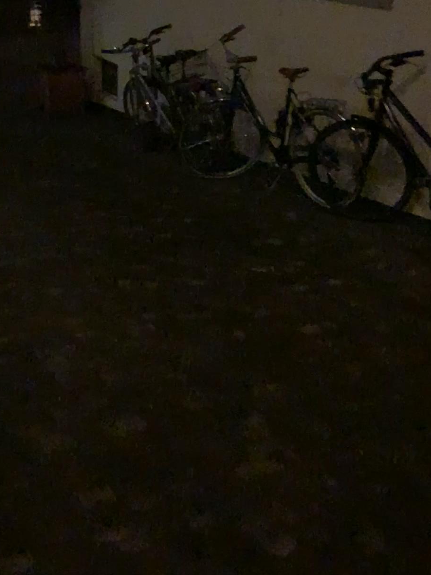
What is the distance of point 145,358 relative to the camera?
2906 millimetres

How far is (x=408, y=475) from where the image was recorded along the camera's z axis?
2.21m

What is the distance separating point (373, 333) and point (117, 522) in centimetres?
156

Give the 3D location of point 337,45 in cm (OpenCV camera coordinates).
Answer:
(81, -160, 488)

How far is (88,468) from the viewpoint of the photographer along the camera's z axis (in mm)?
2221

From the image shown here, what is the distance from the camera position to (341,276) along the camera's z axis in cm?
384

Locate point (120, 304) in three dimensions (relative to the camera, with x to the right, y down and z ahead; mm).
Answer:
(-425, 78, 3401)

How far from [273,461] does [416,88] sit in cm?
293

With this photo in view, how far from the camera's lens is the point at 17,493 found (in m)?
2.10

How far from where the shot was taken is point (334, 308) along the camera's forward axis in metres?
3.43

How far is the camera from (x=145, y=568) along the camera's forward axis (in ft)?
6.05

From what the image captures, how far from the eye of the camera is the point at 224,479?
219 centimetres

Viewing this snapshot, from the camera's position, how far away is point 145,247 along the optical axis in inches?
165

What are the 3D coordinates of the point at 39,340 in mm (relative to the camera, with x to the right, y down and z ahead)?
(-701, 210, 3023)
